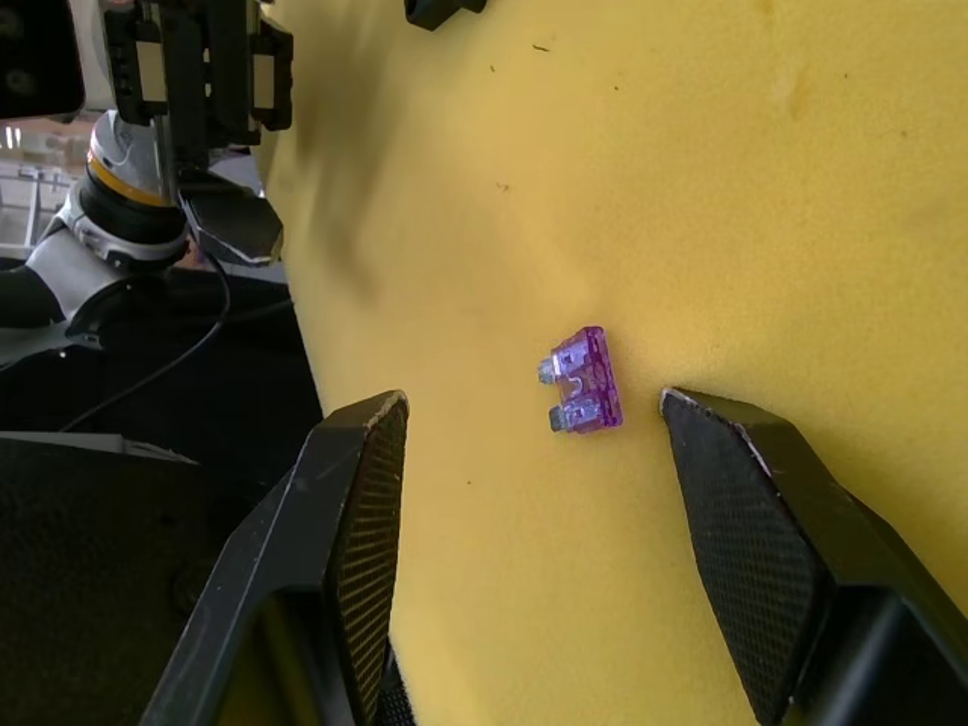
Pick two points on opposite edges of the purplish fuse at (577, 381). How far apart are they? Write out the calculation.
Real span ≈ 1.8 cm
Edges: (568, 338), (589, 432)
Apparent span = sqrt((589 - 568)^2 + (432 - 338)^2) = 96 px
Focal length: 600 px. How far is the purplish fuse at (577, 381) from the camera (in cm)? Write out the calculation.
Distance from the camera = focal length * real span / apparent span = 600 * 1.8 / 96 = 11.2 cm
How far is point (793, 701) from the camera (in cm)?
6.5
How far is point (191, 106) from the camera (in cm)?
19.1
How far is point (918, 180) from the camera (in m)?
0.069
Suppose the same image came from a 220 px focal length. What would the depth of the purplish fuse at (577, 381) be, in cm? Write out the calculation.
Distance from the camera = focal length * real span / apparent span = 220 * 1.8 / 96 = 4.1 cm
